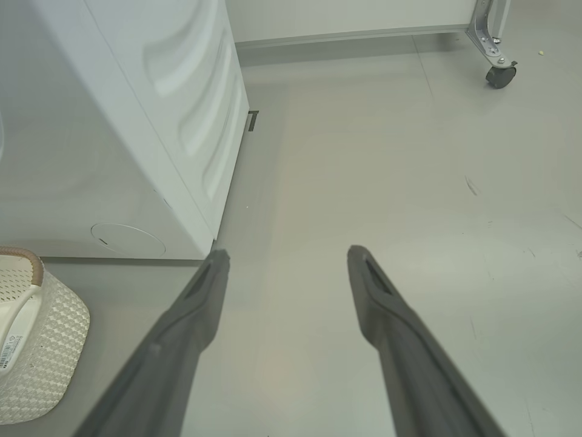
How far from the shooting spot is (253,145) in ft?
2.295

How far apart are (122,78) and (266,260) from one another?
0.336m

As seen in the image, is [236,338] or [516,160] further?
[516,160]

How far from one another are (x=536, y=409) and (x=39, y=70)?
627mm

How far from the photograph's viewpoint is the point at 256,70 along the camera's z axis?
90.2 cm

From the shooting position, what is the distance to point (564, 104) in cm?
67.2

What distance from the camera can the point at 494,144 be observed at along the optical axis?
62.4cm

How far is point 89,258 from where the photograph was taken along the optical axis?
56.6 centimetres

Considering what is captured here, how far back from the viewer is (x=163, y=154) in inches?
14.36

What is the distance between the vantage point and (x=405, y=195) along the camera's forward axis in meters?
0.572

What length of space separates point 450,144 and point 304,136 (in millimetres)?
315

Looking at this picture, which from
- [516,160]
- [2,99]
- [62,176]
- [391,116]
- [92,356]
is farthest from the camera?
[391,116]

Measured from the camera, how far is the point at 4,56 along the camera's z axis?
0.218 metres

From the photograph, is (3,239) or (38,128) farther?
(3,239)

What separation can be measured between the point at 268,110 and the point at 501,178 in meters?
0.542

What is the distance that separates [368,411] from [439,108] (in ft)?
2.148

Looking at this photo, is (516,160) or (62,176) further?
(516,160)

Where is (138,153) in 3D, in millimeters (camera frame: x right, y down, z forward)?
(-162, -69, 316)

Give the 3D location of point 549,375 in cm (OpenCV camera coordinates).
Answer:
(33.3, 20.2, 37.8)

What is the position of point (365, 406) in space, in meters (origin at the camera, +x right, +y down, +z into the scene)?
(0.095, 0.240, 0.383)

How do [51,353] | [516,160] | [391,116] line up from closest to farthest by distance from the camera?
[51,353], [516,160], [391,116]

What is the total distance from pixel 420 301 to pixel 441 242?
0.379 ft

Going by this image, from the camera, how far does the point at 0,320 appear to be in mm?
510
